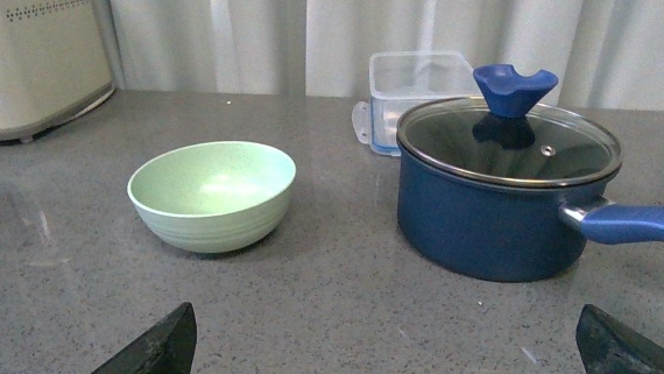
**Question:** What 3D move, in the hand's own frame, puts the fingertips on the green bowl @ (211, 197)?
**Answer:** 13.1 centimeters left; 14.0 centimeters down; 31.3 centimeters forward

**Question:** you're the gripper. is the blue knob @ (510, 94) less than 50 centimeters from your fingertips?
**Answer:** Yes

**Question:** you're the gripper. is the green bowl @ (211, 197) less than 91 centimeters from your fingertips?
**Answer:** Yes

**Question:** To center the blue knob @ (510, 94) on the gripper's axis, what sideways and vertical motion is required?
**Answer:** 11.5 centimeters right; 2.5 centimeters down

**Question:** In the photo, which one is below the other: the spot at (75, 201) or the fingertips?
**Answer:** The fingertips

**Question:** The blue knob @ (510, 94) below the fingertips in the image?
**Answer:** No

